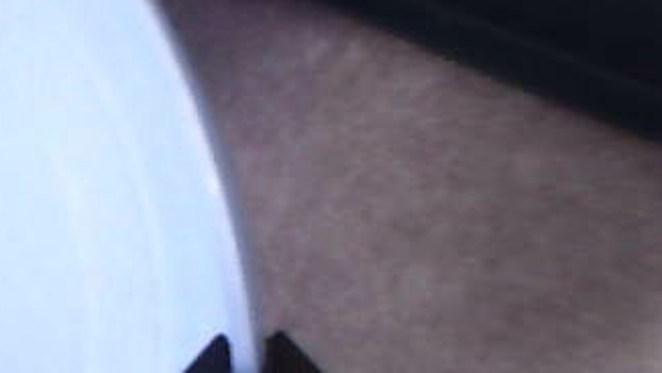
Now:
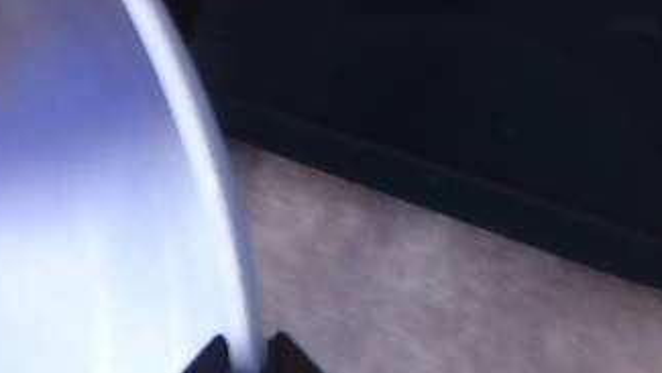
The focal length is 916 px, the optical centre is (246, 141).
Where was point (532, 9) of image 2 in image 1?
out of view
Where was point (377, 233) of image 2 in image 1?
[375, 66]
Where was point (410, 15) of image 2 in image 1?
out of view
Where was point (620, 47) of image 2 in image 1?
out of view
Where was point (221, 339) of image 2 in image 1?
on the gripper
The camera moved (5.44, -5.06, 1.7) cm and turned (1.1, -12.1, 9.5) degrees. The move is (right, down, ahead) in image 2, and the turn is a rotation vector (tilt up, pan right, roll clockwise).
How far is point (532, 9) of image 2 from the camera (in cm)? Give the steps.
In image 1: out of view, so can't triangulate
Depth ≈ 21.3 cm
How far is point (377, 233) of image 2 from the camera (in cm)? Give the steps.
In image 1: (375, 66)
Lens distortion: small
Corrected for the turn = (375, 66) rotated by (-1.1, 12.1, -9.5) degrees = (566, 42)
Parallax in y = 42 - 233 = -191 px
Pixels from centre = 42 - 141 = -99 px
Depth = (focal length × move down - pixels from centre × move ahead) / parallax = (916 × (-5.06) - (-99) × 1.7) / (-191) = (-4634.96 - (-168.3)) / (-191) = -4466.66 / (-191) = 23.4 cm
